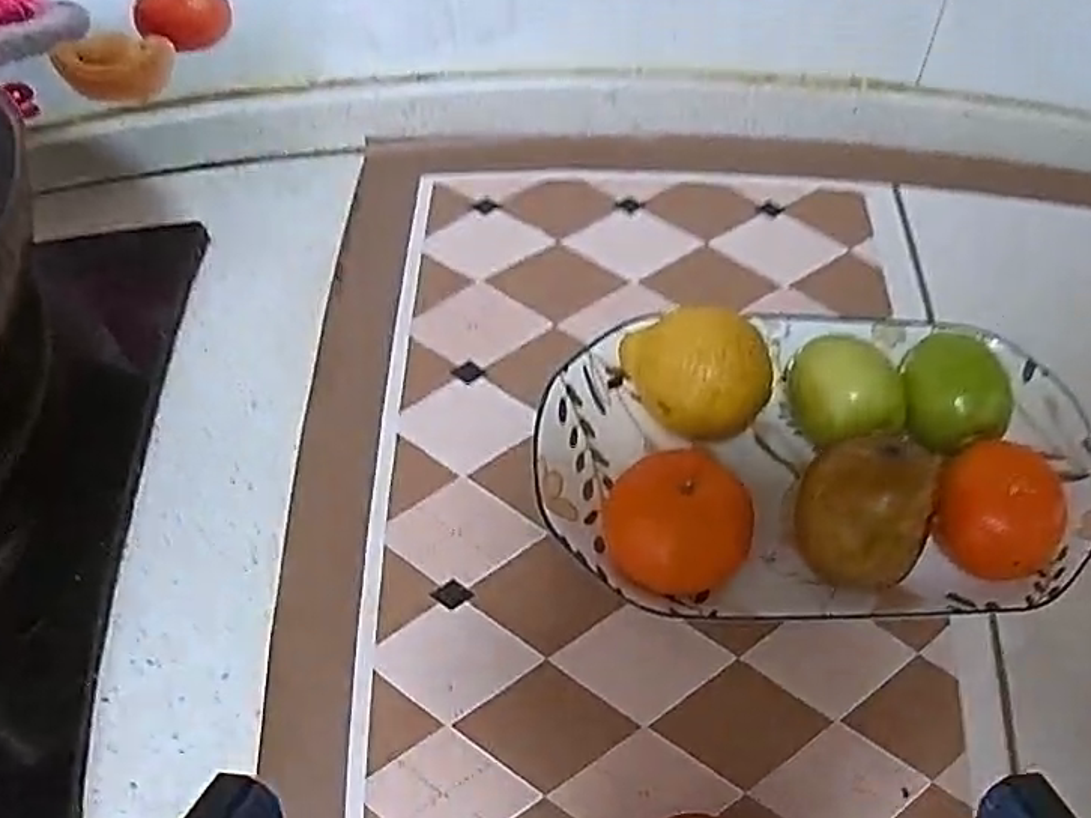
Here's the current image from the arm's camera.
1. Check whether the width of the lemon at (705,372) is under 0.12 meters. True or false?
True
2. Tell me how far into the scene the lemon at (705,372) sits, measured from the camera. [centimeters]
The distance from the camera to the lemon at (705,372) is 39.1 centimeters.
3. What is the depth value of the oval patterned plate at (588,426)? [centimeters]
From the viewpoint of this photo, the oval patterned plate at (588,426) is 43.1 centimeters away.
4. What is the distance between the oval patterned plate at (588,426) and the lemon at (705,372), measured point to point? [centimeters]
The lemon at (705,372) lies at a distance from the oval patterned plate at (588,426) of about 6.8 centimeters.
